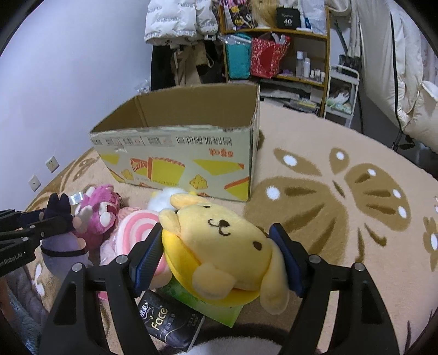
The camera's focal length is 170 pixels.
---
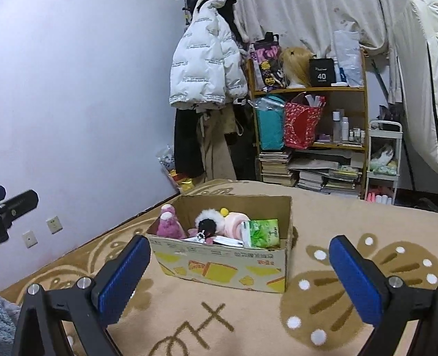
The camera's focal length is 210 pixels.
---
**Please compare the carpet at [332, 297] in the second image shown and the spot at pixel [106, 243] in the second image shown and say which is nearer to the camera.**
The carpet at [332, 297] in the second image shown.

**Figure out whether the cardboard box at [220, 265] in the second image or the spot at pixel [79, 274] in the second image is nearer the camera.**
The cardboard box at [220, 265] in the second image.

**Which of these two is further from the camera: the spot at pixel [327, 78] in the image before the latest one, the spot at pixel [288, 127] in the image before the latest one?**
The spot at pixel [327, 78] in the image before the latest one.

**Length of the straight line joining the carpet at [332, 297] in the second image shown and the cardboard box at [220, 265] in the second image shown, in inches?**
~7.7 inches.

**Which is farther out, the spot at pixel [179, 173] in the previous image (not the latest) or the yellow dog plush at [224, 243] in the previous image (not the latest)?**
The spot at pixel [179, 173] in the previous image (not the latest).

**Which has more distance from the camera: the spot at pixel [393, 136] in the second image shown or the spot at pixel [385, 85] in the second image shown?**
The spot at pixel [385, 85] in the second image shown.

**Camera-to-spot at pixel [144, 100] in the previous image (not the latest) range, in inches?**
~11.4 inches.

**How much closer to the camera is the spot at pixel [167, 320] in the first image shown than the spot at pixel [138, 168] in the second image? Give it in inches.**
50.0 inches.

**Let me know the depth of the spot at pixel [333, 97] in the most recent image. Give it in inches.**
~44.2 inches.

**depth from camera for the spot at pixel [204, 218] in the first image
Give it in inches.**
~4.1 inches.

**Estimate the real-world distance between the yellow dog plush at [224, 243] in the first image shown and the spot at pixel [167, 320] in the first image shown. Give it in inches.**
~4.4 inches.

